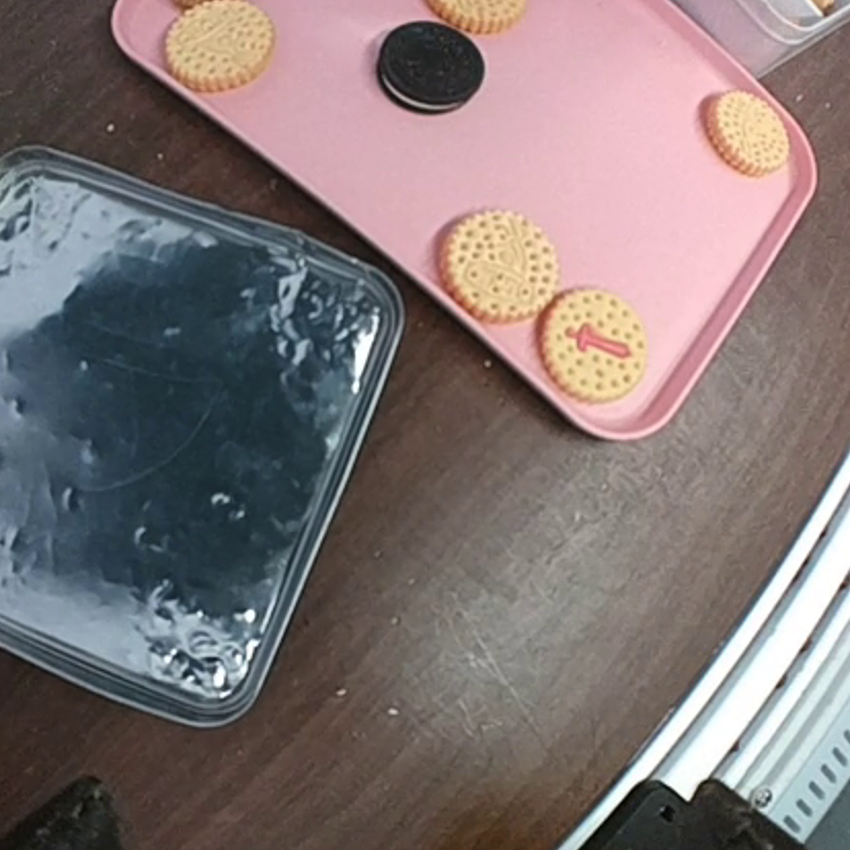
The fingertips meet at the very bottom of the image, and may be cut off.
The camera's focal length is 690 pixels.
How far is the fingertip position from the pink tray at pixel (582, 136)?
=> approx. 29.1 cm
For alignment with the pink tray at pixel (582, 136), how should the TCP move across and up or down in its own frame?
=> right 8.2 cm and up 10.9 cm
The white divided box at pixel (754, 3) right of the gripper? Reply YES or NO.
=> YES
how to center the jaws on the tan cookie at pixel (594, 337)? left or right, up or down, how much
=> right 7.9 cm and up 2.5 cm
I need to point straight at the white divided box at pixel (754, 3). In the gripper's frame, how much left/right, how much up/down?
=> right 17.1 cm and up 19.0 cm
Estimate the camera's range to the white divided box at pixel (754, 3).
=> approx. 25.0 cm
